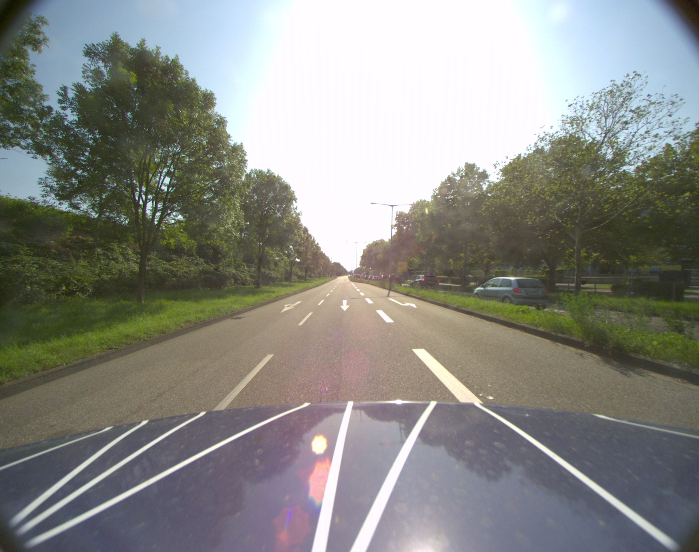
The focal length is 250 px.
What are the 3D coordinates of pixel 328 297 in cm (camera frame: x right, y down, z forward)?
(-176, 149, 1895)

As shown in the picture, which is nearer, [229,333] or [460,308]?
[229,333]

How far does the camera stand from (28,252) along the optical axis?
37.4 ft

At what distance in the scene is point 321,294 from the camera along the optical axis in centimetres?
2303

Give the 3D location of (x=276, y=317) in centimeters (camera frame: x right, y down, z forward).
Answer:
(-313, 165, 1031)

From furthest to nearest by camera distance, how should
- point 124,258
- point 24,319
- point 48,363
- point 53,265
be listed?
point 124,258 > point 53,265 > point 24,319 > point 48,363

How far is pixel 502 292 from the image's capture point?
11.4 metres

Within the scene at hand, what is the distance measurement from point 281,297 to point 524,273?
65.9 m

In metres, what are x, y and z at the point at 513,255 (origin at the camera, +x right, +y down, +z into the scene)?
(19.28, -2.74, 29.18)

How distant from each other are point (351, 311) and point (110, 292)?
12.1 metres

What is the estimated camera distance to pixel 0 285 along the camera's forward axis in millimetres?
7962

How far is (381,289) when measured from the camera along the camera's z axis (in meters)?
27.8

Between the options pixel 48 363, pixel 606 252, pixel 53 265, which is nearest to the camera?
pixel 48 363

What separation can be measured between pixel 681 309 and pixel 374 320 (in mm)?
12782

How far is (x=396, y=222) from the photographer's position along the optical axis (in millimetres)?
46612

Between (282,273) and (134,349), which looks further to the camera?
(282,273)

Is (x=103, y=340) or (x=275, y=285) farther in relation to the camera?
(x=275, y=285)

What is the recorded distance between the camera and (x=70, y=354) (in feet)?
15.6

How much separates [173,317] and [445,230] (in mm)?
25649

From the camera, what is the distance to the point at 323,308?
1303 cm

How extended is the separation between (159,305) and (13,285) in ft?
13.9

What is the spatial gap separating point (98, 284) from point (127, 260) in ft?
22.7

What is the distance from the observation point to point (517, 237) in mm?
25091
